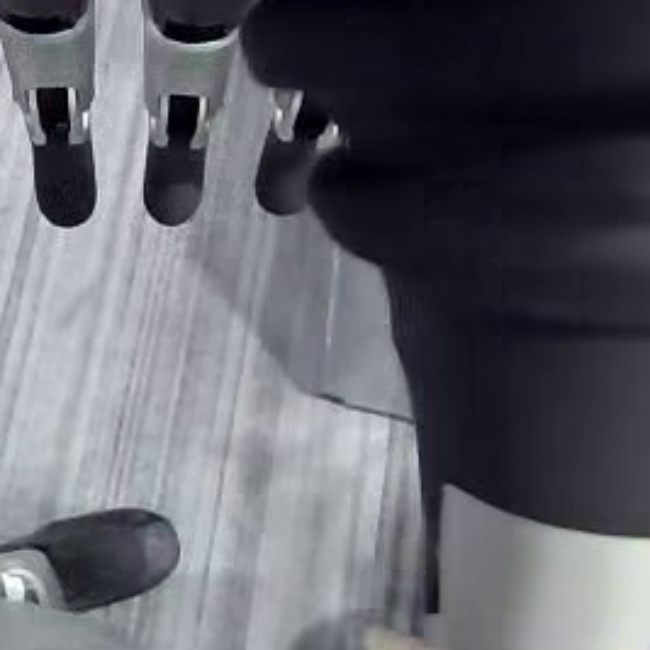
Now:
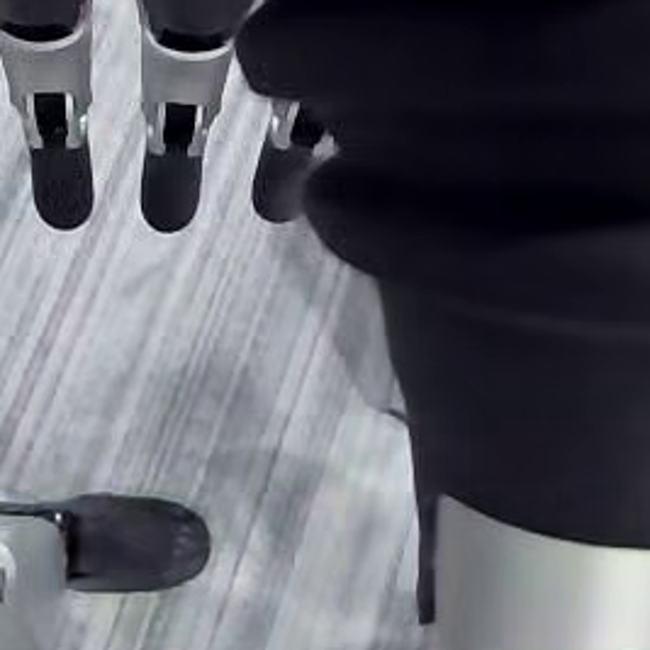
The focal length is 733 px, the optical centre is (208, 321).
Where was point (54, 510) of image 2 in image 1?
[26, 543]
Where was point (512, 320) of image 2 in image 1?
on the gripper
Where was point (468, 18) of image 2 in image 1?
on the gripper
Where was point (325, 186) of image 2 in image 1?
on the gripper
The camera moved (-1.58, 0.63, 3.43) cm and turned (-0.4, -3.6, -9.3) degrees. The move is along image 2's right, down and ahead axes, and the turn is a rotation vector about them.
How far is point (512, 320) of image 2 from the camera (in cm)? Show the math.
Same point in image 1: it moves with the camera, so can't triangulate
Estimated depth ≈ 6.1 cm
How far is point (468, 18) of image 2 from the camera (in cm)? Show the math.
Same point in image 1: it moves with the camera, so can't triangulate
Estimated depth ≈ 5.1 cm
